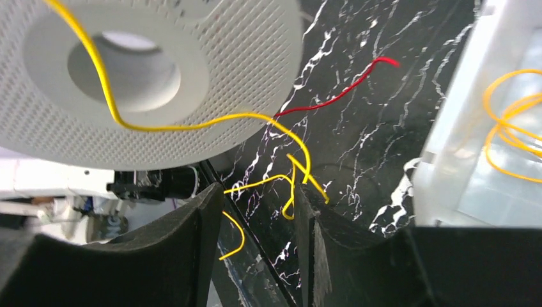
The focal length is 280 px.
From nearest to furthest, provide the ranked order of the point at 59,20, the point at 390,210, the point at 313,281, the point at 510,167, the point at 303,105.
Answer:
the point at 313,281 < the point at 59,20 < the point at 510,167 < the point at 390,210 < the point at 303,105

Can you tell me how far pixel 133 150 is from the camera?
0.657 ft

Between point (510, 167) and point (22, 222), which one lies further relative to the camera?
point (22, 222)

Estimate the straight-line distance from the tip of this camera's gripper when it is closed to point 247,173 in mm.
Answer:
278

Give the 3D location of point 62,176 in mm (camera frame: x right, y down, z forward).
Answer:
(-305, 29, 401)

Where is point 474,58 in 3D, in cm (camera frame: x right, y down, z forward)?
(11.7, -5.6, 15.8)

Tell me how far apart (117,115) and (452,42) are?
270mm

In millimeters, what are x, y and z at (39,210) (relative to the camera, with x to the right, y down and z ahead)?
(-1009, 236, 1190)

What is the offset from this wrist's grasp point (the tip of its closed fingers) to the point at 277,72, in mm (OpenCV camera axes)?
(11, -70, 25)

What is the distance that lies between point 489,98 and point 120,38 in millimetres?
229

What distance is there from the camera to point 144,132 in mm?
187

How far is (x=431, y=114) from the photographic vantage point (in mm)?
243

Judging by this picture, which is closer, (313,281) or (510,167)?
(313,281)

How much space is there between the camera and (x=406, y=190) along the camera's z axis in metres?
0.249

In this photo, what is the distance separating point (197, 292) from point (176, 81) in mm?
118

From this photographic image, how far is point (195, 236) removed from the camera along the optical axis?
0.094 metres

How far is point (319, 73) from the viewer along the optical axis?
13.67 inches

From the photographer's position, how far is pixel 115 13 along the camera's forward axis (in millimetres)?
122

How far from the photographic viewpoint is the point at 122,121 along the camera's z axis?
16.8 cm

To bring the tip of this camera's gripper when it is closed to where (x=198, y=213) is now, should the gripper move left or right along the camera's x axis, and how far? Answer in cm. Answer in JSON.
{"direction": "left", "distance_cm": 1.8}

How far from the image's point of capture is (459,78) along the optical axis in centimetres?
16.2

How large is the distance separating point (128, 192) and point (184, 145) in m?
0.266

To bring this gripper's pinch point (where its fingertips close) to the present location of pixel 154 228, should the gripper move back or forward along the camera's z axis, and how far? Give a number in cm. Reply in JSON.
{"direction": "back", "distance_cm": 6.5}

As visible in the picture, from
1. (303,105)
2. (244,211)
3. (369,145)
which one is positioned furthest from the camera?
(244,211)

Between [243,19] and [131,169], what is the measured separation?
0.490ft

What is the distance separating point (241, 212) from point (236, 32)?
0.318 m

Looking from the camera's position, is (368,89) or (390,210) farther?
(368,89)
